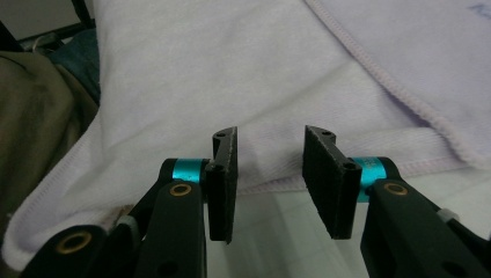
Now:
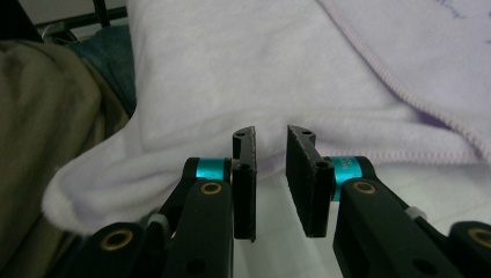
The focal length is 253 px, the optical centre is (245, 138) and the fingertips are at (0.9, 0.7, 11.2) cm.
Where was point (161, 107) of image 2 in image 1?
[120, 104]
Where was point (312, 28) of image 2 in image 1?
[280, 9]
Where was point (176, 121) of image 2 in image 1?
[135, 118]
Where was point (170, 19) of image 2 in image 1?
[133, 12]
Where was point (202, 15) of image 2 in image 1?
[165, 6]
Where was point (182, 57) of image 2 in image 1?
[143, 50]
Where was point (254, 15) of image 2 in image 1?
[219, 1]
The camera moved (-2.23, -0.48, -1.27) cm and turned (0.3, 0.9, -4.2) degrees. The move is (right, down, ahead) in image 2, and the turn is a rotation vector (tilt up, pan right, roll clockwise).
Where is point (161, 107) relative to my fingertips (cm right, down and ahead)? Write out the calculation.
Match in image 1: (120, 104)
Lens distortion: small
With the camera's turn undone = (120, 104) rotated by (-0.3, -0.9, 4.2) degrees = (118, 96)
Shift in x = 118 − 161 = -43 px
Pixels from centre = 118 − 245 = -127 px
Depth = (focal length × move right − pixels from centre × move ahead) ÷ shift = (253 × (-2.23) − (-127) × (-1.27)) ÷ (-43) = (-564.19 − 161.29) ÷ (-43) = -725.48 ÷ (-43) = 16.9 cm
Right of the camera = (x − centre x) × depth ÷ focal length = (161 − 245) × 16.9 ÷ 253 = -5.6 cm
Down from the camera = (y − centre y) × depth ÷ focal length = (107 − 138) × 16.9 ÷ 253 = -2.1 cm
Offset = (right, down, depth) − fingertips = (-5.6, -2.1, 16.9) − (0.9, 0.7, 11.2) = (-6.5, -2.8, 5.7) cm
Is that point where the fingertips would close? no
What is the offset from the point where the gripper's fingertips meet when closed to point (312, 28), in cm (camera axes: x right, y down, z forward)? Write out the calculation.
Match in image 1: (280, 9)
Lens distortion: small
With the camera's turn undone = (280, 9) rotated by (-0.3, -0.9, 4.2) degrees = (285, 14)
Shift in x = 285 − 312 = -27 px
Pixels from centre = 285 − 245 = 40 px
Depth = (focal length × move right − pixels from centre × move ahead) ÷ shift = (253 × (-2.23) − 40 × (-1.27)) ÷ (-27) = (-564.19 − (-50.8)) ÷ (-27) = -513.39 ÷ (-27) = 19.0 cm
Right of the camera = (x − centre x) × depth ÷ focal length = (312 − 245) × 19.0 ÷ 253 = 5.0 cm
Down from the camera = (y − centre y) × depth ÷ focal length = (28 − 138) × 19.0 ÷ 253 = -8.3 cm
Offset = (right, down, depth) − fingertips = (5.0, -8.3, 19.0) − (0.9, 0.7, 11.2) = (4.1, -9.0, 7.8) cm
Is that point where the fingertips would close? no
